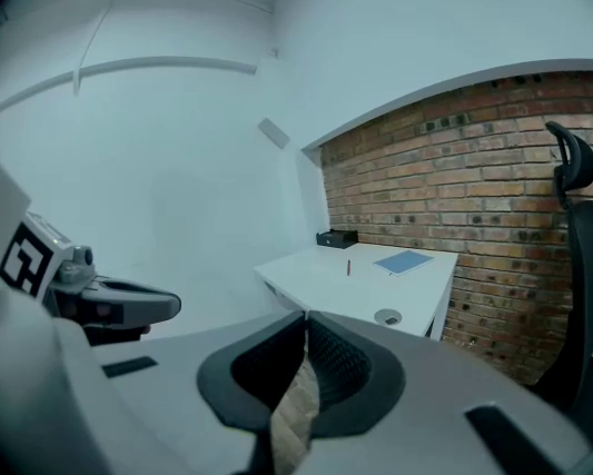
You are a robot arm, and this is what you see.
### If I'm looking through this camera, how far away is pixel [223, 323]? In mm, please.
Roughly 1002 mm

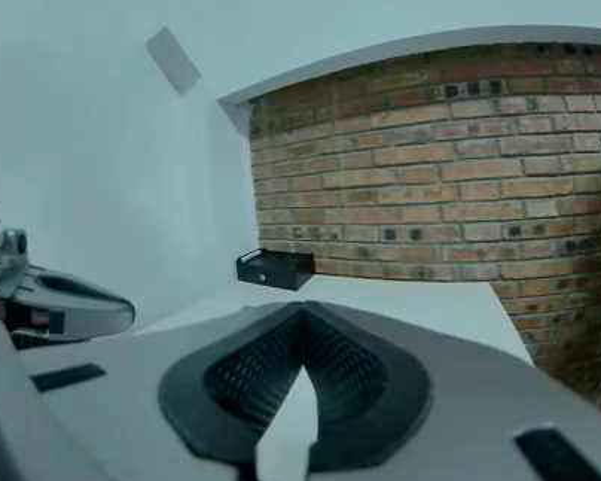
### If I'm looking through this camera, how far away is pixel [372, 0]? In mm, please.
Roughly 361 mm

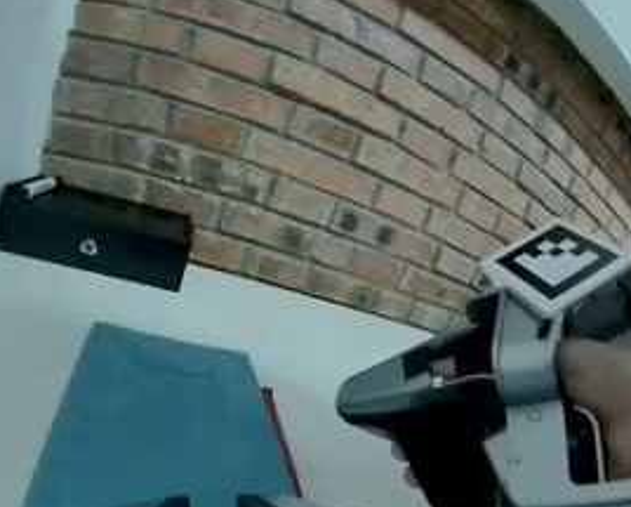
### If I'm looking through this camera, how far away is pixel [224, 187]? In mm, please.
Roughly 549 mm

